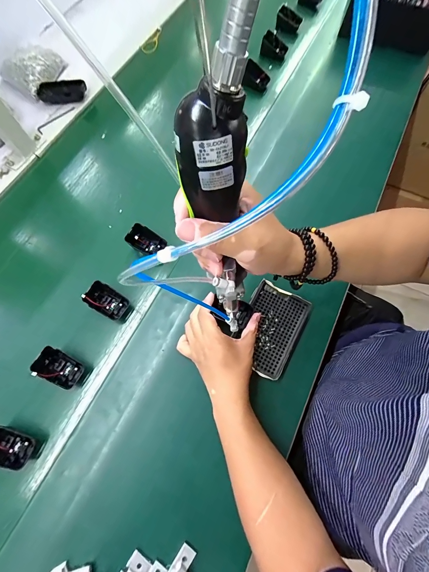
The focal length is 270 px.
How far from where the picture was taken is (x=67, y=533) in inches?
13.91

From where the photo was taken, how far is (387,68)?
741 mm

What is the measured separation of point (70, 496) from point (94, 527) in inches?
2.07

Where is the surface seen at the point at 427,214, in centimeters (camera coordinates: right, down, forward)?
(26.3, -8.8, 32.7)

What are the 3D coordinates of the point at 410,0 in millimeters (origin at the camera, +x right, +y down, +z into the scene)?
(504, -736, 683)

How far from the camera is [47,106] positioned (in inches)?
24.65

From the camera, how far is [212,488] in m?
0.377

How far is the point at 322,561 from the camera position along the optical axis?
28.8cm

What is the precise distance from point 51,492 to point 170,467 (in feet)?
0.546

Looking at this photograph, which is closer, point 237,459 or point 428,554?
point 428,554

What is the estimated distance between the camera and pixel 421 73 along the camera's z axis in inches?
30.47

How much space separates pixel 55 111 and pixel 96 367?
1.981ft

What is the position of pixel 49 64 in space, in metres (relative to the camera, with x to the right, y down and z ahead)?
(-0.395, -0.531, 0.636)

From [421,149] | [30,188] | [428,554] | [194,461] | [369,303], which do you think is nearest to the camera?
[428,554]

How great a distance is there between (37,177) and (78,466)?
0.664m

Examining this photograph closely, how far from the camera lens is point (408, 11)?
60.9cm

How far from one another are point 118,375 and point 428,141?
1.014 metres

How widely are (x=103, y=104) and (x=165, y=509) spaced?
0.829m

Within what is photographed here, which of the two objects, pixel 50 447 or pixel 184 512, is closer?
pixel 184 512

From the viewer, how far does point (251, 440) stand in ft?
1.108

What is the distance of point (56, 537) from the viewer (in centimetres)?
35.2

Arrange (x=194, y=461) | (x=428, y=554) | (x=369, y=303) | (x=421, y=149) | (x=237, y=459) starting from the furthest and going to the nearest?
1. (x=421, y=149)
2. (x=369, y=303)
3. (x=194, y=461)
4. (x=237, y=459)
5. (x=428, y=554)

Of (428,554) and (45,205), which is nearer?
(428,554)
